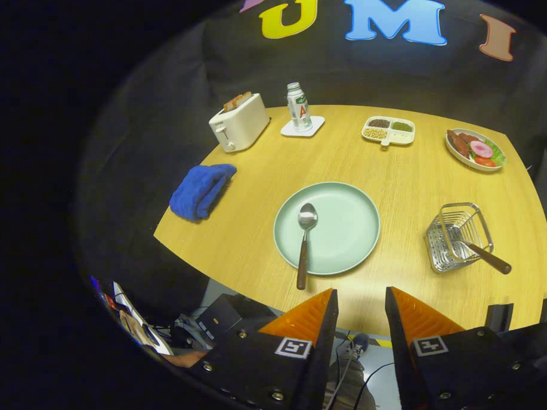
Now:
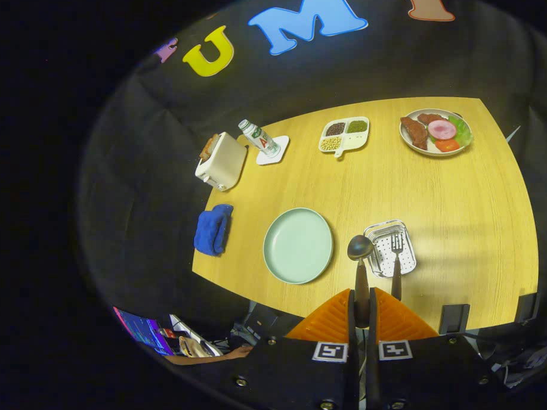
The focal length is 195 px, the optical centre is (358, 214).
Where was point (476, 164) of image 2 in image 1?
[507, 184]
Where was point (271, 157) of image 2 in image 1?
[300, 131]
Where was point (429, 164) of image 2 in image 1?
[470, 174]
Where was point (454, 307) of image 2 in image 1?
[499, 307]
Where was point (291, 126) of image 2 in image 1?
[327, 110]
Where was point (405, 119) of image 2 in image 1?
[450, 132]
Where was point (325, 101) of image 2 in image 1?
[370, 97]
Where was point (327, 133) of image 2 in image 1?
[371, 124]
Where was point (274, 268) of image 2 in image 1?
[284, 248]
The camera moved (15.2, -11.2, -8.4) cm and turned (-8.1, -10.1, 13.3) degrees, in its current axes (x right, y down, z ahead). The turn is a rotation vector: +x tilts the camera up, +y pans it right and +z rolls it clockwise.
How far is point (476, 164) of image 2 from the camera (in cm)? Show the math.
Match in image 1: (507, 184)
Lens distortion: too large to triangulate
Depth ≈ 41.6 cm
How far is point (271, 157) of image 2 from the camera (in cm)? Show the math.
Match in image 1: (300, 131)
Lens distortion: too large to triangulate
Depth ≈ 63.6 cm
